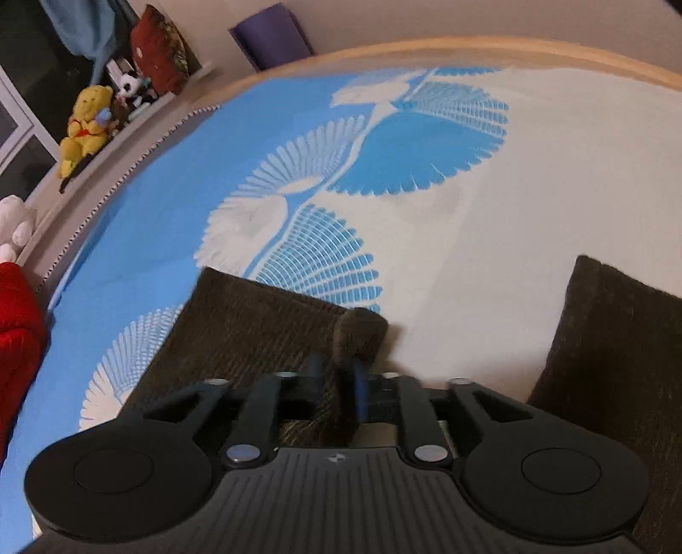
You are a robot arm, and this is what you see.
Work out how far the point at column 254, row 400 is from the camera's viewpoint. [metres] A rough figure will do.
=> Looks like 0.08 metres.
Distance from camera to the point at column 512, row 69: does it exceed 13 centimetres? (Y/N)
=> Y
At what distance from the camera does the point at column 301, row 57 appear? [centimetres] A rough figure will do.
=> Estimated at 82 centimetres.
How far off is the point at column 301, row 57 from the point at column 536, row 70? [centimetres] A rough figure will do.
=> approx 79 centimetres
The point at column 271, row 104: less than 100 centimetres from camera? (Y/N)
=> Y
